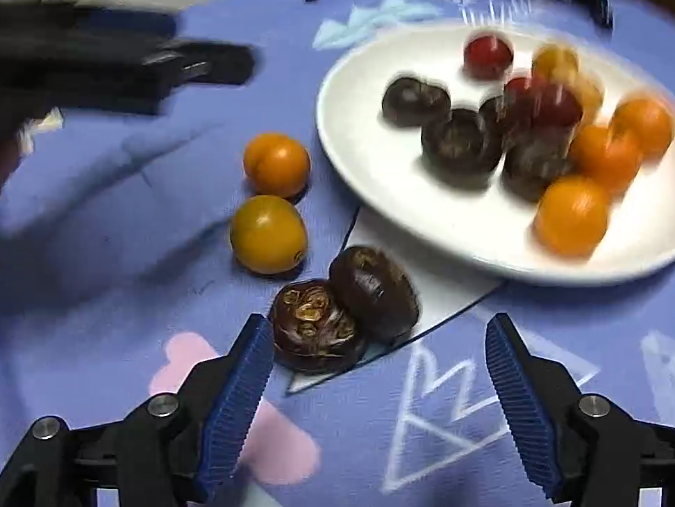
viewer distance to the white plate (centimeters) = 21
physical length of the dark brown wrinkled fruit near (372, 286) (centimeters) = 4
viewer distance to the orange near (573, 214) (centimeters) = 18
